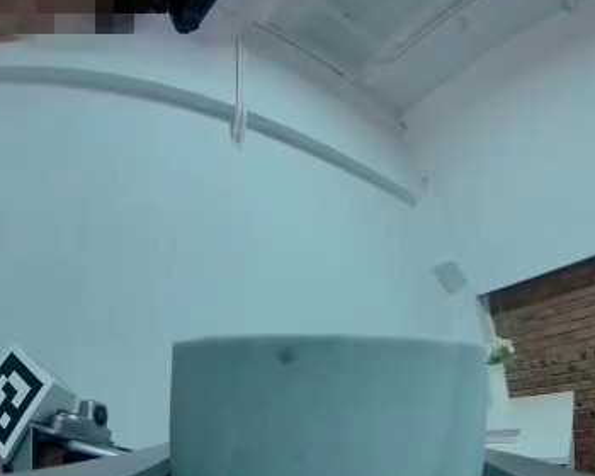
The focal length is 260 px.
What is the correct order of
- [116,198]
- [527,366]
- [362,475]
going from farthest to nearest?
1. [527,366]
2. [116,198]
3. [362,475]

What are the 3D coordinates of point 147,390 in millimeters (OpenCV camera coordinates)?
(-347, 315, 467)

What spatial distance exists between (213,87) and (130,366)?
998 mm

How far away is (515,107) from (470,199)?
69.3cm

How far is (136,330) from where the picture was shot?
52.2cm

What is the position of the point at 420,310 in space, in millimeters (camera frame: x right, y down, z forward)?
(625, 346, 1169)

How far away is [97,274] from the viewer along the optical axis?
533 millimetres

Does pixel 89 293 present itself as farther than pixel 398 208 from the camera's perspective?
No

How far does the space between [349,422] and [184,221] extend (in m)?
0.758

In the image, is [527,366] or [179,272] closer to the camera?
[179,272]

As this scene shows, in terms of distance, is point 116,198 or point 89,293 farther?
point 116,198

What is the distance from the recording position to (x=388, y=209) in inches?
55.18

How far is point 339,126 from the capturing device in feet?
4.585

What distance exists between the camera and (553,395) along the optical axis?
743 mm

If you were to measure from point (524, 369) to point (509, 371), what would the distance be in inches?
3.87

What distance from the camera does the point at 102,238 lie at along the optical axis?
1.898ft

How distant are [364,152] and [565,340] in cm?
155.3

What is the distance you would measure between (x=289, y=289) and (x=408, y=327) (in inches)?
25.08

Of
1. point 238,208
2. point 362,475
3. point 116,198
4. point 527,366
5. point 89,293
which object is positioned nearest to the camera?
point 362,475

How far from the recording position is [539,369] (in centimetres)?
95.4

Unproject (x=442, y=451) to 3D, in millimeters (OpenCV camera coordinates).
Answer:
(38, 54, 45)

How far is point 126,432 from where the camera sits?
39.5 cm

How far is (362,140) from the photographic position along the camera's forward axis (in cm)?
148.7
